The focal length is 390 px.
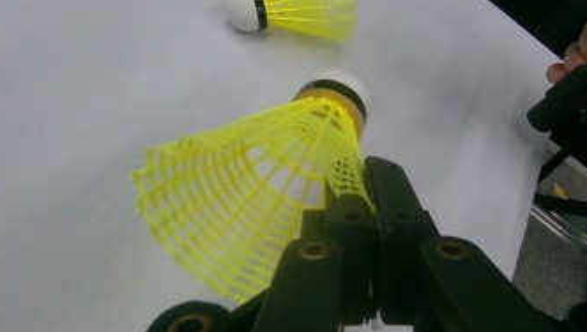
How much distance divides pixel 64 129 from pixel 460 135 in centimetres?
26.3

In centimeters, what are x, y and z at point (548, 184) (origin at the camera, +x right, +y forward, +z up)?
(94.8, 134.5, -6.9)

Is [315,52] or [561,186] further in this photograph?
[561,186]

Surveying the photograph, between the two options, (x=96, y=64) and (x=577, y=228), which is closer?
(x=96, y=64)

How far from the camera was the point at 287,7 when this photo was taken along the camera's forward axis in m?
0.255

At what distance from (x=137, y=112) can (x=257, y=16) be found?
10.0 centimetres

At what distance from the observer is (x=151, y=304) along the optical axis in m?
0.173

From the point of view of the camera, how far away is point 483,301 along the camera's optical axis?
0.180 feet

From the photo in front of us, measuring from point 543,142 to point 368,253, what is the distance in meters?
0.325

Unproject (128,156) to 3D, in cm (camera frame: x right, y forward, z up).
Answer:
(-8.3, 20.2, 0.5)

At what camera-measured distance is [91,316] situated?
0.537 feet

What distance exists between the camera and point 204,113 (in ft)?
0.748

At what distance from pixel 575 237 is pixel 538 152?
124.1cm

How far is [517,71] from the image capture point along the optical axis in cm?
36.5

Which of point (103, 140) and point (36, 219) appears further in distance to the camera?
point (103, 140)

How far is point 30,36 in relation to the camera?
217mm

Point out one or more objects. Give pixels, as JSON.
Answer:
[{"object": "held shuttlecock", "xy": [259, 184]}]

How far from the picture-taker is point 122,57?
0.229 meters
